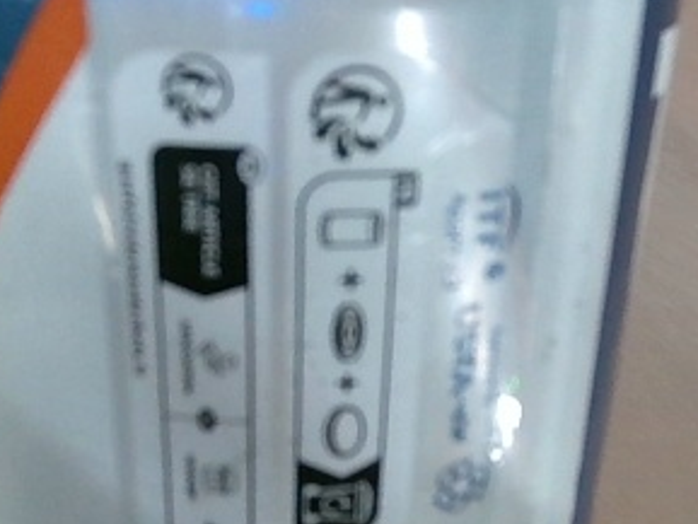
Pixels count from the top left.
Question: distance from camera to the surface at (274, 92) (cm)?
Answer: 6.7 cm

Question: Estimate how far from the lens the can at (303, 220) is. (Unit: cm)
Answer: 6.8 cm

Question: How far does the surface at (382, 32) lie from the point of view of this shot (cm)?
Answer: 6.8 cm

Question: What is the depth value of the surface at (522, 1) (cm)?
Answer: 7.2 cm

Question: So is the surface at (61, 455) further from the camera than 13 cm, would you say?
Answer: no

Question: What's the distance between the surface at (368, 233) and the surface at (382, 32) (cm)?
Answer: 1.5 cm

Question: Say the depth of the surface at (315, 179). (Unit: cm)
Answer: 6.8 cm

Question: Judging from the image, how far is the can at (303, 220) from the surface at (274, 92) (cm)?
Answer: 0.9 cm

